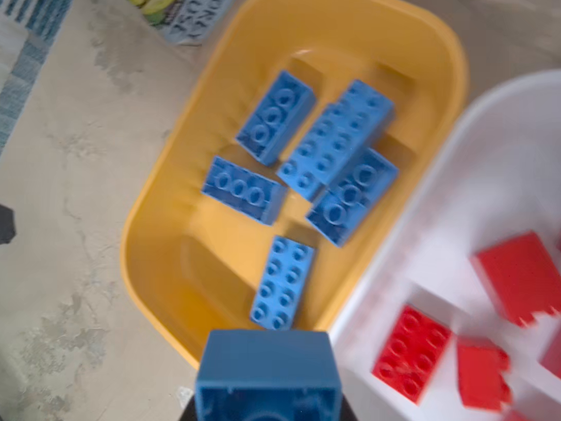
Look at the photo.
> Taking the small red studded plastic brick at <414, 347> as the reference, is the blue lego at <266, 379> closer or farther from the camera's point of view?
closer
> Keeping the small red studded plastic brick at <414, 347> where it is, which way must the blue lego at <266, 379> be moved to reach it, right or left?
right
